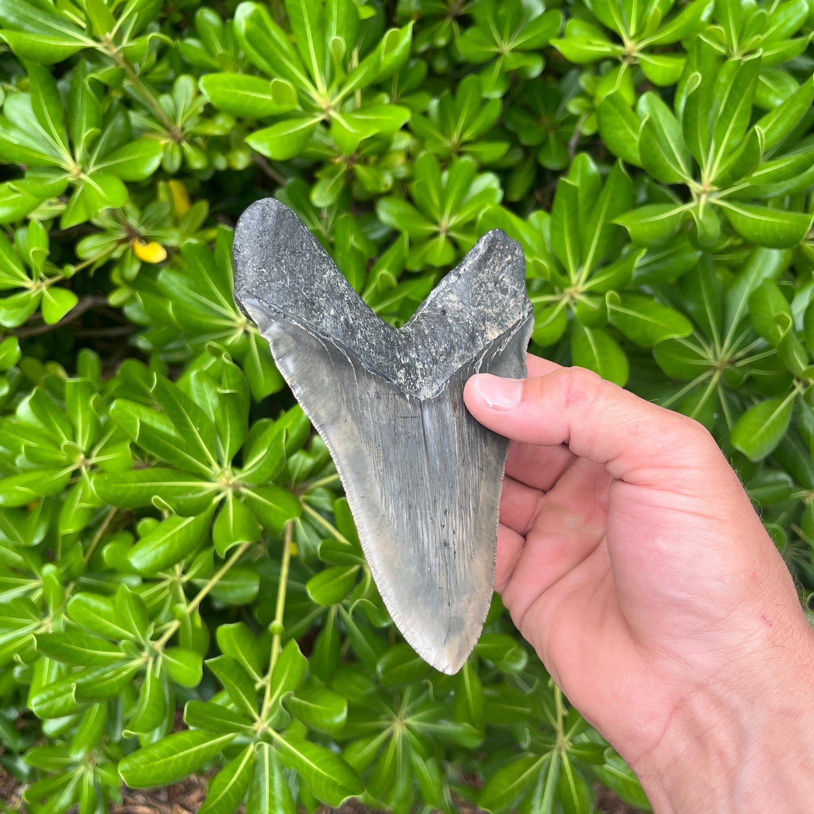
[INFO] the stem located at (279, 613) depth estimate: 35.2 centimetres
[INFO] measured depth of the spot at (453, 286): 28.4 centimetres
[INFO] distance camera to the spot at (107, 434): 35.8 centimetres
